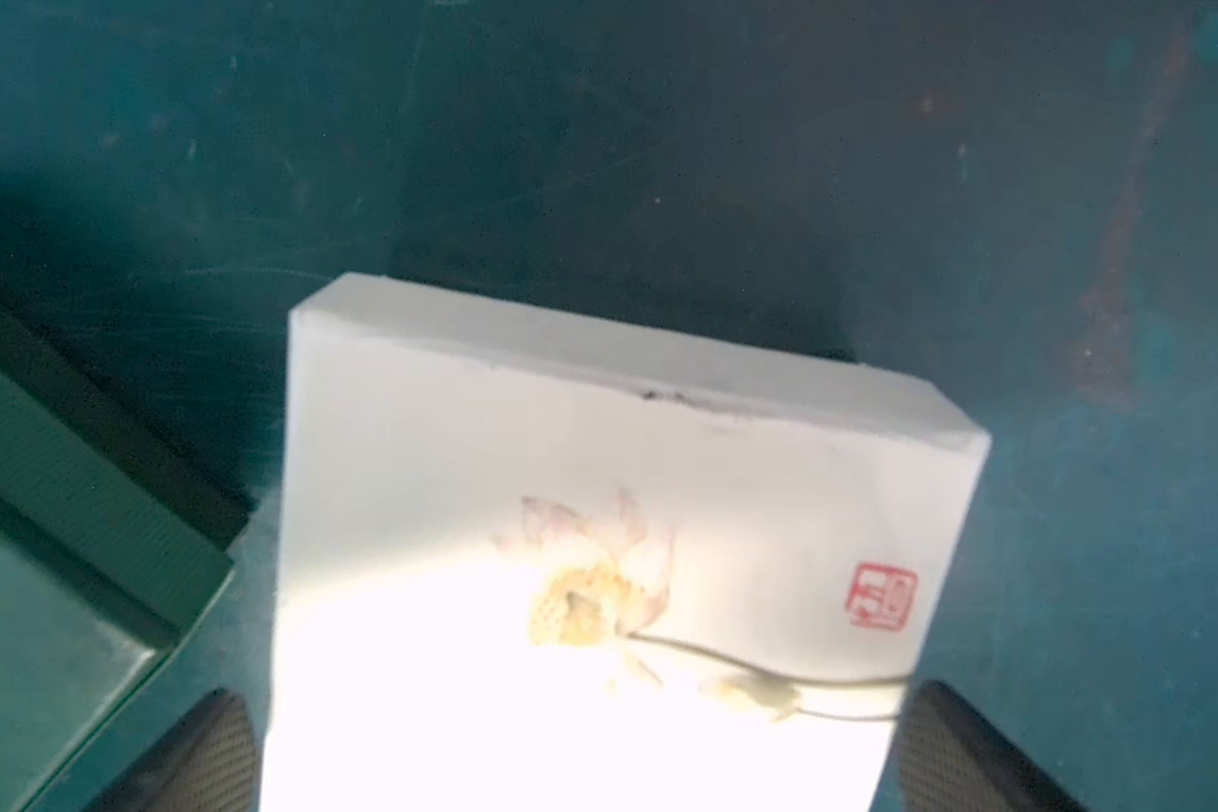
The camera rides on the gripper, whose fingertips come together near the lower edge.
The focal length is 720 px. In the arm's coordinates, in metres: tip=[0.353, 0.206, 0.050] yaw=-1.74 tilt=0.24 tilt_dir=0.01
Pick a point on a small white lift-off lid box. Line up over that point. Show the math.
Small white lift-off lid box: pixel (556, 478)
Going straight down, the gripper lands at: (562, 732)
Gap right in the image: about -0.001 m
Gap up in the image: about 0.035 m
Image right, in the arm's axes = (cos(yaw), sin(yaw)) = (cos(-1.74), sin(-1.74)) = (-0.168, -0.986)
Image up, in the arm's axes = (-sin(yaw), cos(yaw)) = (0.986, -0.168)
Move = gap right * image right + gap up * image up = -0.001 * (-0.168, -0.986) + 0.035 * (0.986, -0.168) = (0.035, -0.005) m
Goal = tip + move = (0.353, 0.206) + (0.035, -0.005) = (0.388, 0.201) m
Distance to move = sqrt(0.035^2 + (-0.005)^2) = 0.035 m
Already lined up (within 0.02 m)? 0.035 >= 0.02, so no
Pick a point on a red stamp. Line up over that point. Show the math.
Red stamp: pixel (882, 585)
Going straight down, the gripper lands at: (562, 732)
Gap right in the image: about 0.041 m
Gap up in the image: about 0.022 m
Image right, in the arm's axes = (cos(yaw), sin(yaw)) = (cos(-1.74), sin(-1.74)) = (-0.168, -0.986)
Image up, in the arm's axes = (-sin(yaw), cos(yaw)) = (0.986, -0.168)
Move = gap right * image right + gap up * image up = 0.041 * (-0.168, -0.986) + 0.022 * (0.986, -0.168) = (0.015, -0.044) m
Goal = tip + move = (0.353, 0.206) + (0.015, -0.044) = (0.368, 0.162) m
Distance to move = sqrt(0.015^2 + (-0.044)^2) = 0.046 m
Already lined up (within 0.02 m)? 0.046 >= 0.02, so no
